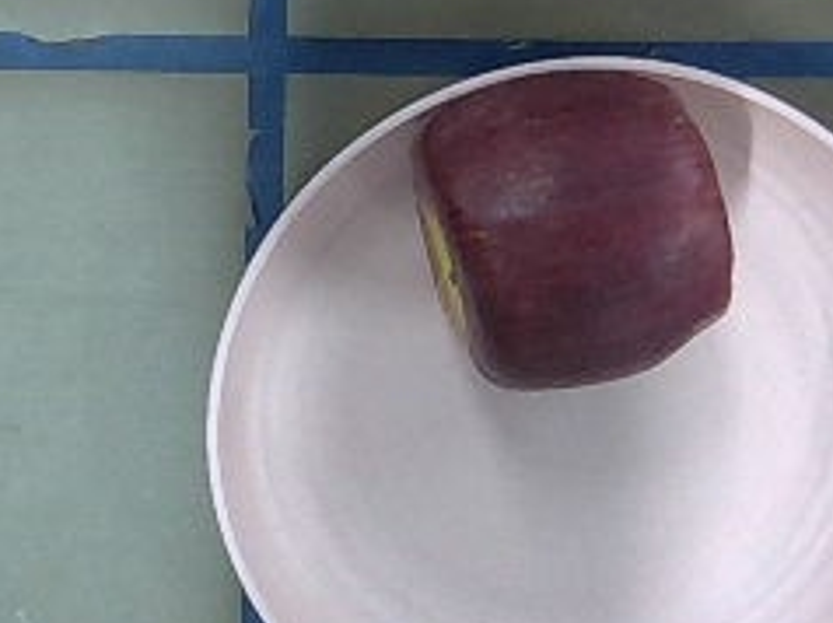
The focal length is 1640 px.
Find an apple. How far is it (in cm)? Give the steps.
Location: (565, 187)
Endpoints: (537, 75), (614, 380)
Size in pixels = √((614 - 537)² + (380 - 75)²) = 315 px
True size ≈ 7.3 cm
Distance = focal length × true size / size in pixels = 1640 × 7.3 / 315 = 38.0 cm
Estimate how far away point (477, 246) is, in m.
0.364
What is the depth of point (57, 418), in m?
0.452
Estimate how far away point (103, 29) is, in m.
0.428
